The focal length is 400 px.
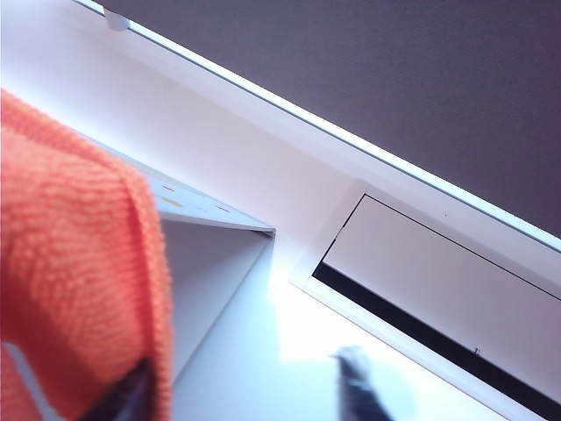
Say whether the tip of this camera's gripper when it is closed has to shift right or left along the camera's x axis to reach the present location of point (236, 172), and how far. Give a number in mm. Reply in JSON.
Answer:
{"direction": "left", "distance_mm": 33}

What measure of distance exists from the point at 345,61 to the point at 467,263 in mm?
183

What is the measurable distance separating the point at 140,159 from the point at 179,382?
18.3cm

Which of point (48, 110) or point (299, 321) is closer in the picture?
point (299, 321)

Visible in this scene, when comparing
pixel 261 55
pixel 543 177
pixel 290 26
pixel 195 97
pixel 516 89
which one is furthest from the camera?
pixel 195 97

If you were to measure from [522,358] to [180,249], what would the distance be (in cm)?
25.1

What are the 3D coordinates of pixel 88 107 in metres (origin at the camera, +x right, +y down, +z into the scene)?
(-0.177, -0.091, 0.360)

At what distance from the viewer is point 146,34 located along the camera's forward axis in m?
0.426

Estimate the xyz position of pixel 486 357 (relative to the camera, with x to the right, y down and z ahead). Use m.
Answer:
(0.137, 0.101, 0.273)

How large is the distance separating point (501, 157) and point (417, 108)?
70 mm

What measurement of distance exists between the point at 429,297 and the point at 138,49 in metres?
0.367

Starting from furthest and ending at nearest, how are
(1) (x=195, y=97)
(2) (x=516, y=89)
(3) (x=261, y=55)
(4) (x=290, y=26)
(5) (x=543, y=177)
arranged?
(1) (x=195, y=97) > (3) (x=261, y=55) > (4) (x=290, y=26) > (5) (x=543, y=177) > (2) (x=516, y=89)

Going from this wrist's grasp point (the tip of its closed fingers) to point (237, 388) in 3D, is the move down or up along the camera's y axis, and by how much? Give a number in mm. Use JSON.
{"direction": "down", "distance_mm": 72}

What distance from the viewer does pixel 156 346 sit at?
9.3 centimetres

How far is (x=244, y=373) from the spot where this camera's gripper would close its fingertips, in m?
0.167

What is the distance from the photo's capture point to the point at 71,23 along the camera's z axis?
1.397ft

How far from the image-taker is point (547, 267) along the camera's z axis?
1.053 ft

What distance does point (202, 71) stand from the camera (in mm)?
409

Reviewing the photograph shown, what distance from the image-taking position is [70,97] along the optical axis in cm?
36.4

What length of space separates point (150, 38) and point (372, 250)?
1.056ft

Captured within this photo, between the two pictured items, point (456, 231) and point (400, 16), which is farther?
point (456, 231)

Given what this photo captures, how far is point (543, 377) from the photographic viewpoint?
0.270 m

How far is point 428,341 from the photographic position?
0.901ft

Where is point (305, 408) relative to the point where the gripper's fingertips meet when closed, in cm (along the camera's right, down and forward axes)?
(2.1, 8.3, 14.6)

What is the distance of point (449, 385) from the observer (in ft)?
0.853

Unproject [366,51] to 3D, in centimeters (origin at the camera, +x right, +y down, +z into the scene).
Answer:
(5.9, -11.5, 29.1)

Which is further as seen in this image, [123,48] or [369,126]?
[123,48]
